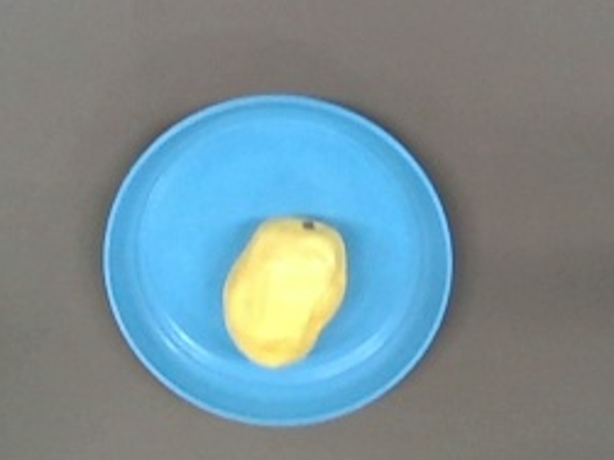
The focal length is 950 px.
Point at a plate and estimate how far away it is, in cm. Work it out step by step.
Location: (248, 160)
Edge pixels: (103, 260), (451, 260)
Apparent size = 451 - 103 = 348 px
True size ≈ 20.1 cm
Depth = focal length * true size / apparent size = 950 * 20.1 / 348 = 54.9 cm
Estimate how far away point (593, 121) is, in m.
0.535
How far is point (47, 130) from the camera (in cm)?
54.4
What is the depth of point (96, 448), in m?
0.591
